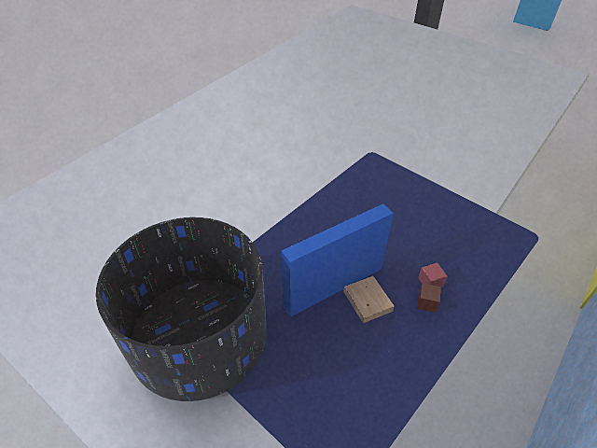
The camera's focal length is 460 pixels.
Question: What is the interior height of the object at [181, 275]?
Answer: ~16.0 cm.

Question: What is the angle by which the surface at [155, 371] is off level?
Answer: ~89°.

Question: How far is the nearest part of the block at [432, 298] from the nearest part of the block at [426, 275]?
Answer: ~0.8 cm.

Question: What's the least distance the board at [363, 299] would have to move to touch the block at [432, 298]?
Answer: ~4.4 cm.

